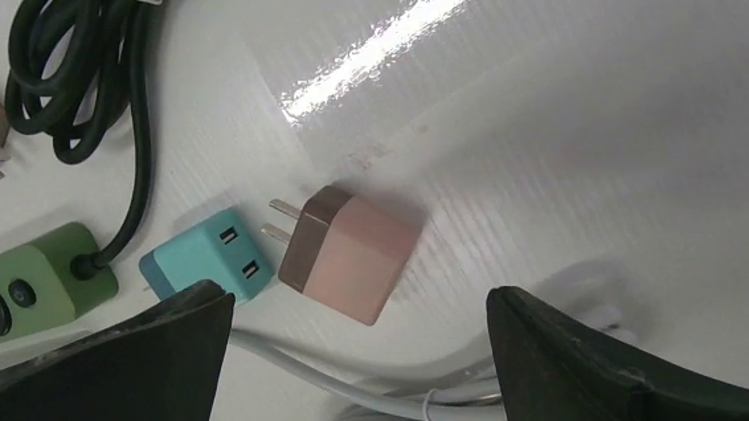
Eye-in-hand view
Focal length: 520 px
the pink plug @ (350, 254) z-depth (cm) = 19.6
the teal plug @ (211, 258) forward offset from the fingertips along the approach axis (cm) = 4.9
the teal plug @ (211, 258) side relative to gripper (left/right) = left
